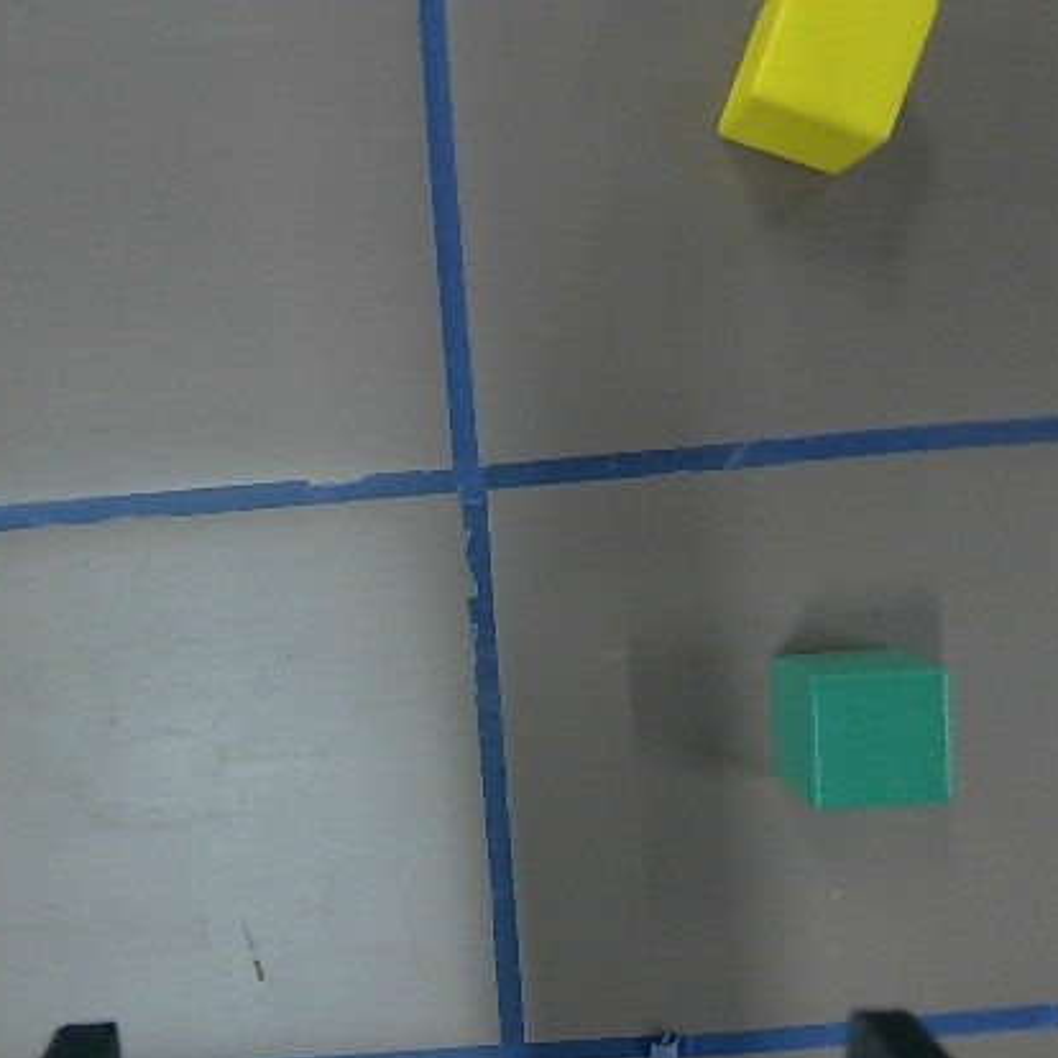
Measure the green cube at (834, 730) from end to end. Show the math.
Physical size ≈ 6.1 cm
Endpoints: (774, 732), (945, 727)
Size in pixels = √((945 - 774)² + (732 - 727)²) = 171 px
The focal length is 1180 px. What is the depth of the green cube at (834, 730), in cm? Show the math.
Depth = focal length × physical size / size in pixels = 1180 × 6.1 / 171 = 42.1 cm
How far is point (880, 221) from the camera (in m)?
0.445
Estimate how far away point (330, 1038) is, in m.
0.491
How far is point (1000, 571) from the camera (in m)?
0.459
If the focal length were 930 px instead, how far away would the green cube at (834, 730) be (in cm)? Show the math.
Depth = focal length × physical size / size in pixels = 930 × 6.1 / 171 = 33.2 cm
